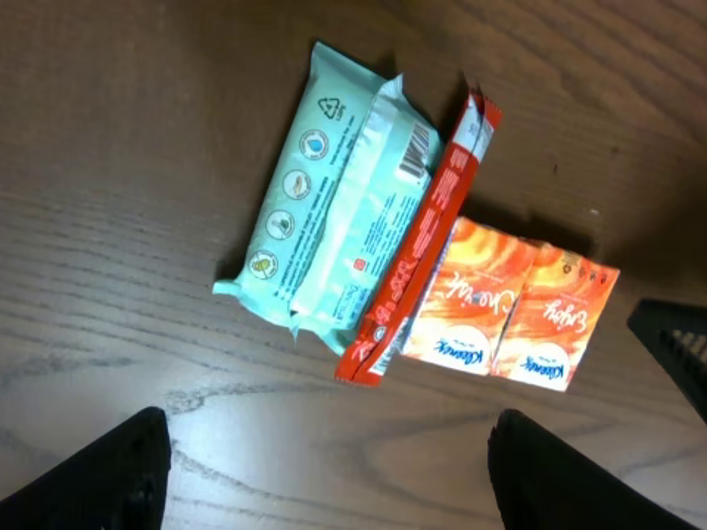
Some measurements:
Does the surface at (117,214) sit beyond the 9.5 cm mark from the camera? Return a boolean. true
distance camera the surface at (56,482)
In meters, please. about 0.062 m
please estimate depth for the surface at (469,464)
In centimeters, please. about 30.2 cm
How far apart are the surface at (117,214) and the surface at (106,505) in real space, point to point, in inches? about 6.6 in
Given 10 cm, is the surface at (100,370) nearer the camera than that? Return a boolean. false
